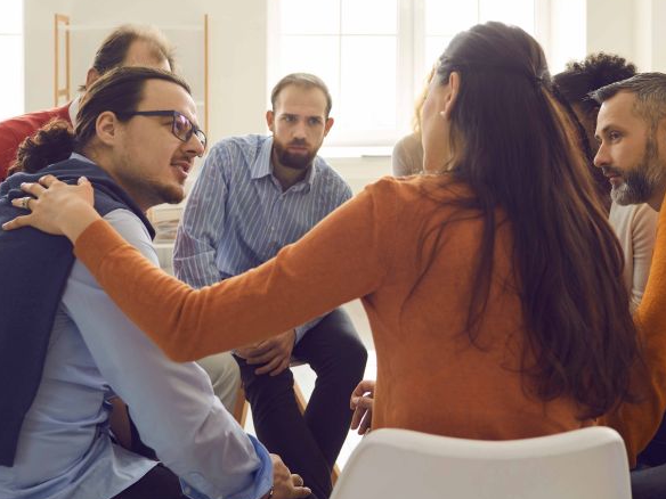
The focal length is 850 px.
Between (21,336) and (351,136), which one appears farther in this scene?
(351,136)

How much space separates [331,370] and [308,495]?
105 centimetres

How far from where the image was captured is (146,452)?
1541 mm

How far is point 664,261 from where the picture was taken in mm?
1313

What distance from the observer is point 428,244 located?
3.46ft

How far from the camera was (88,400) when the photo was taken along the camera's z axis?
127 cm

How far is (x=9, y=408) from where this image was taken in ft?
3.86

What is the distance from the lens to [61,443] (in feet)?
4.06

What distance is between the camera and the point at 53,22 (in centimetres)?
488

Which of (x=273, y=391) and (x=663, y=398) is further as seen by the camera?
(x=273, y=391)

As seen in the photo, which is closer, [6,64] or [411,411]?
[411,411]

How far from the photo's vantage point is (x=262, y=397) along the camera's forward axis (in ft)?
7.41

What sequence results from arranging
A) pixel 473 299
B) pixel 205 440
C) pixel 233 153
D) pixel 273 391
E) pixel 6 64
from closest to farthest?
pixel 473 299 → pixel 205 440 → pixel 273 391 → pixel 233 153 → pixel 6 64

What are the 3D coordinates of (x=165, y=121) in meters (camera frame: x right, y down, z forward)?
(-0.31, -0.24, 1.58)

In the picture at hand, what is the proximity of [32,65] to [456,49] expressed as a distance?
167 inches

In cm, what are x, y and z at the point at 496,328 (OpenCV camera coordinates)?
(21, 10, 107)

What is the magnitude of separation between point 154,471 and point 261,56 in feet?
13.1

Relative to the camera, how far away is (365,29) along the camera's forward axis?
5533 mm

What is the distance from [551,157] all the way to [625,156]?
0.66 m

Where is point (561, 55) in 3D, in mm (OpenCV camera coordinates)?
(1490, -1267, 5480)

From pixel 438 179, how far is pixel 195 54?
4.11 m

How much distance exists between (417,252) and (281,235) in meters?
1.74

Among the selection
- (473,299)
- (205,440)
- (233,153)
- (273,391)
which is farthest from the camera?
(233,153)
